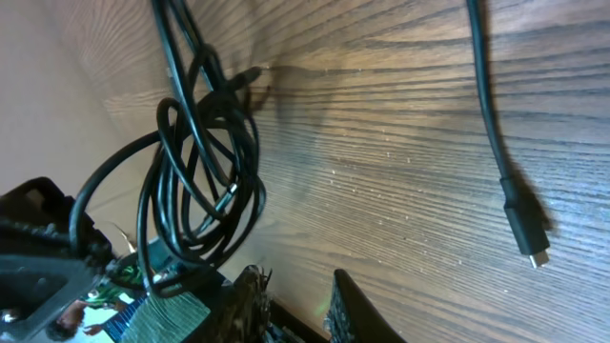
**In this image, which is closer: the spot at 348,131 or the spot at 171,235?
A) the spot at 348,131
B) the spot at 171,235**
B

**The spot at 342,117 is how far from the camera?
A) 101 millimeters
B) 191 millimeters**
B

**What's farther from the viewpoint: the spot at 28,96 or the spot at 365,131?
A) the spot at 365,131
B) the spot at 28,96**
B

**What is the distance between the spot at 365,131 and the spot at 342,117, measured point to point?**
18 millimeters

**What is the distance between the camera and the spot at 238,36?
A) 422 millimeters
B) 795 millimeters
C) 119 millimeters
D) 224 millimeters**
D

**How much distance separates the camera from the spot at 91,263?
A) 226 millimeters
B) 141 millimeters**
B

